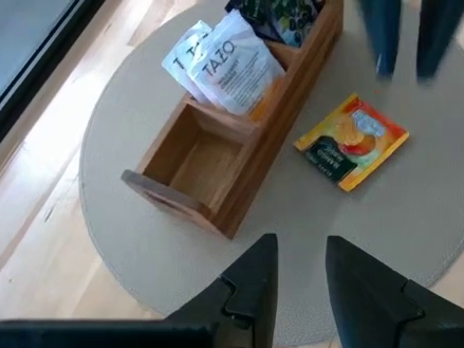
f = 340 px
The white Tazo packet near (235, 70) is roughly 6.3 cm across.
